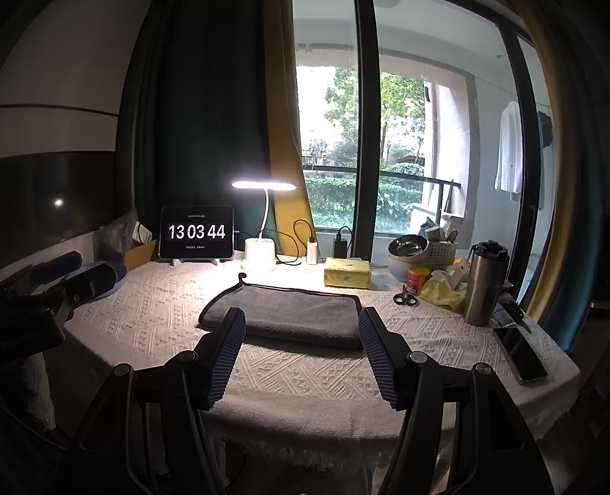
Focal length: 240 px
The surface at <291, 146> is thirty-five centimetres above the table.
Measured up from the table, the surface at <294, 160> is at thirty-one centimetres.
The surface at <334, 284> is zero centimetres above the table.
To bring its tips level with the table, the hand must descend nineteen centimetres.
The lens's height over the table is twenty-six centimetres.
